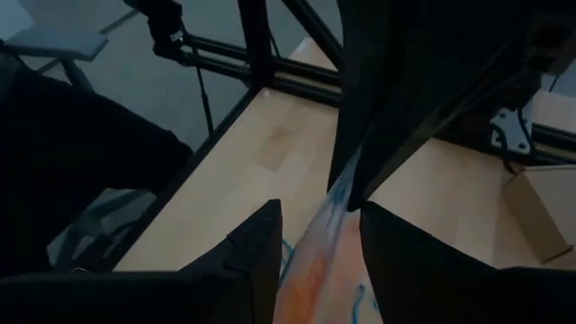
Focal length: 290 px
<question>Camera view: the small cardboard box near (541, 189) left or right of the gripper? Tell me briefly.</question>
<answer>Hmm, right.</answer>
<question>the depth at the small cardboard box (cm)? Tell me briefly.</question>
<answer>Estimated at 34.6 centimetres.</answer>
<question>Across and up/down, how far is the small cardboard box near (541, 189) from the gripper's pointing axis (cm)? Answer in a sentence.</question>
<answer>Shift 28.9 centimetres to the right and 9.5 centimetres down.</answer>
